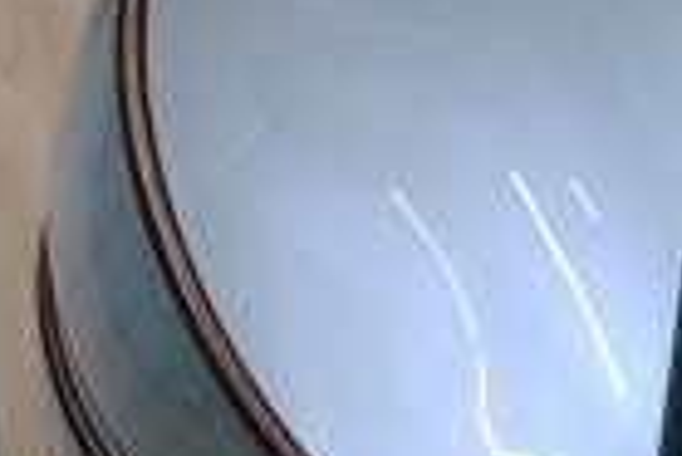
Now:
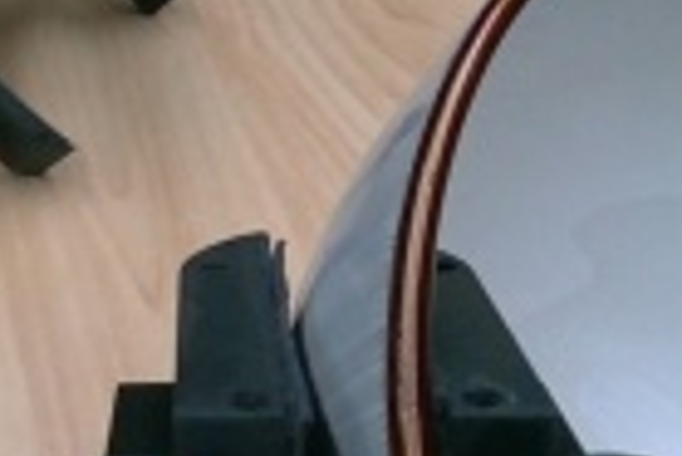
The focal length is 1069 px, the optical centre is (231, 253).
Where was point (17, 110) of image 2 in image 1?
out of view
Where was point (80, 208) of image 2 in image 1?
out of view
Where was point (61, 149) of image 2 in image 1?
out of view
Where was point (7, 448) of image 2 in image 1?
out of view
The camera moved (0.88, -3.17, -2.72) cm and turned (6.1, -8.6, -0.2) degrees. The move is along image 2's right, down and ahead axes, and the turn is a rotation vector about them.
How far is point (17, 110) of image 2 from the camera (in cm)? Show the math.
Match in image 1: out of view, so can't triangulate
Estimated depth ≈ 33.7 cm
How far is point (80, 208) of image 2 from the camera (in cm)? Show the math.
Match in image 1: out of view, so can't triangulate
Estimated depth ≈ 34.9 cm
